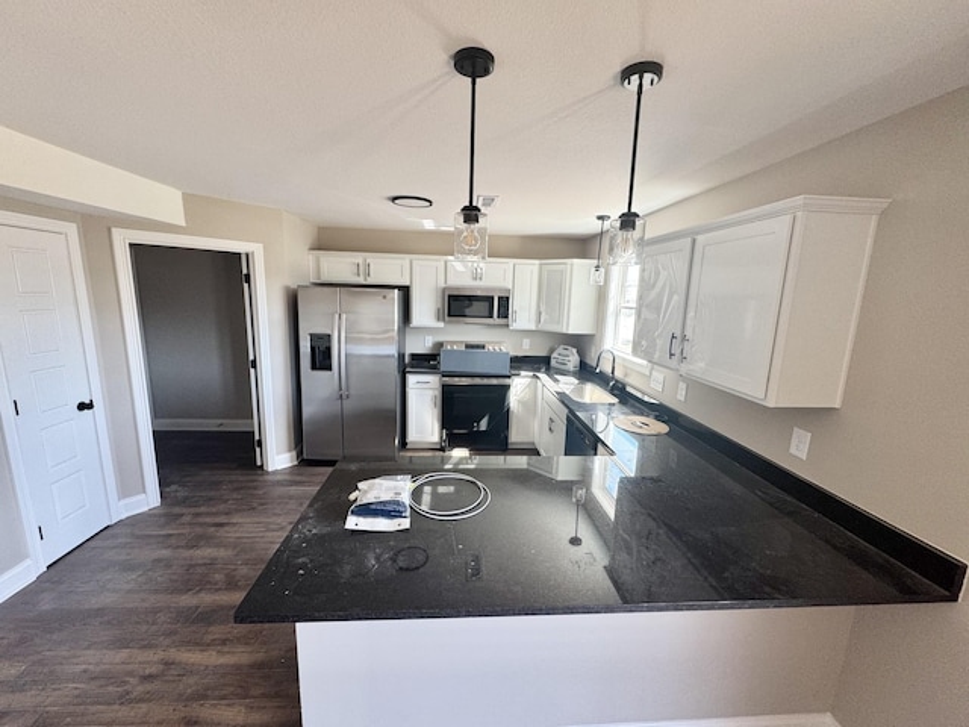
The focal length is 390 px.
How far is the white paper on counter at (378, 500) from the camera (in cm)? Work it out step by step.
Endpoints: (346, 515), (411, 515)
Actual size: about 23.9 cm
Apparent size = 411 - 346 = 65 px
Distance = focal length * actual size / apparent size = 390 * 23.9 / 65 = 143.4 cm
